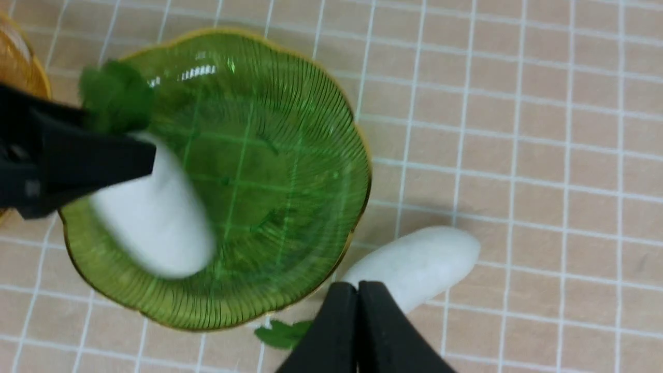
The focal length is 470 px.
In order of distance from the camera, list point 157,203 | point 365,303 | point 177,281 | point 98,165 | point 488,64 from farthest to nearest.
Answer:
point 488,64, point 177,281, point 157,203, point 98,165, point 365,303

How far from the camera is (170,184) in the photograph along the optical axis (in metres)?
0.345

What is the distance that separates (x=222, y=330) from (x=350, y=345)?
0.326m

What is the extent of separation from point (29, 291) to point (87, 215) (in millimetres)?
82

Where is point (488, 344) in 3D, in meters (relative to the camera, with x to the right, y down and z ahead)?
(0.122, 0.124, 0.392)

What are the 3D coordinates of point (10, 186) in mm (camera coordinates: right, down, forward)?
(-146, -4, 208)

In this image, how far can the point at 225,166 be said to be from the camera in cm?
41.8

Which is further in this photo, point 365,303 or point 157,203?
point 157,203

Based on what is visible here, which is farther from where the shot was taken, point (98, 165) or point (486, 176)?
point (486, 176)

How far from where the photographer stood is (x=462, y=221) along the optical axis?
415mm

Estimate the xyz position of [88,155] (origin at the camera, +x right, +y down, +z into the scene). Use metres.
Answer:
(-0.135, -0.021, 0.251)

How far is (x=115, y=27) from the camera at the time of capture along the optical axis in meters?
0.445

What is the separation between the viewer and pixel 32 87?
1.312 feet

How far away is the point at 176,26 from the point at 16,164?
27.6cm

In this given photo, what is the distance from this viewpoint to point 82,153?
248mm

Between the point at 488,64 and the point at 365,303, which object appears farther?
the point at 488,64

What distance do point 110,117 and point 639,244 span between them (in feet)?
1.464

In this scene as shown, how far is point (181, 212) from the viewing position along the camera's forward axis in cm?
35.0

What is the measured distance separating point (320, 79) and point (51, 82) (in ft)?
0.822

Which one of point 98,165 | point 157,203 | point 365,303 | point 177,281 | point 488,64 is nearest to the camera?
point 365,303

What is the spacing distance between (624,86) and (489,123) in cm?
13.9

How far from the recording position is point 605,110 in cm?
44.4

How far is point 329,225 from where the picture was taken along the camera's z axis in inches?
15.69
